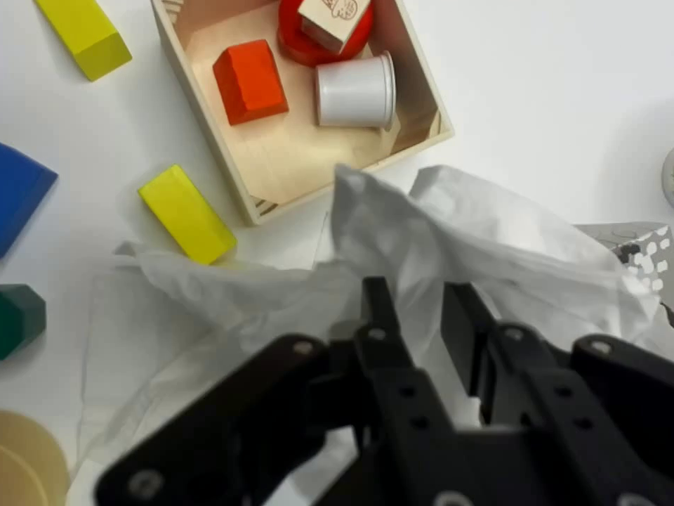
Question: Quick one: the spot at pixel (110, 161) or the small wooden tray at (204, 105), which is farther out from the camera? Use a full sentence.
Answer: Comparing the small wooden tray at (204, 105) with the spot at pixel (110, 161), the object at greater depth is the spot at pixel (110, 161).

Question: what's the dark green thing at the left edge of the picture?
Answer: a dark green block

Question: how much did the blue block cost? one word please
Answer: unknown

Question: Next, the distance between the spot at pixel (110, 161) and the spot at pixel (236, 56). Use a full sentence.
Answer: The distance of the spot at pixel (110, 161) from the spot at pixel (236, 56) is about 4.0 inches.

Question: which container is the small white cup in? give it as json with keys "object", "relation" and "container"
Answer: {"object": "white cup", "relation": "in", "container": "wooden box"}

